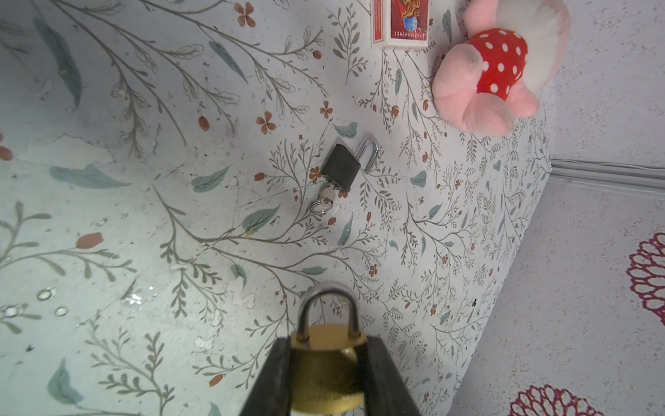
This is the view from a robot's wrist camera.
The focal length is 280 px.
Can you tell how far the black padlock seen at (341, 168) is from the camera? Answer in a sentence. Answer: It's 23.2 cm away.
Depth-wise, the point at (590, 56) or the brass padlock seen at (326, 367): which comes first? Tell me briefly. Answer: Closer: the brass padlock seen at (326, 367)
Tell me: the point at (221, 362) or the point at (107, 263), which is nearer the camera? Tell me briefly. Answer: The point at (107, 263).
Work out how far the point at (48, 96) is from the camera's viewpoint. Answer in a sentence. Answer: It's 12.3 cm away.
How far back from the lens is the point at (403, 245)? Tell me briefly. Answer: Estimated at 33.8 cm.
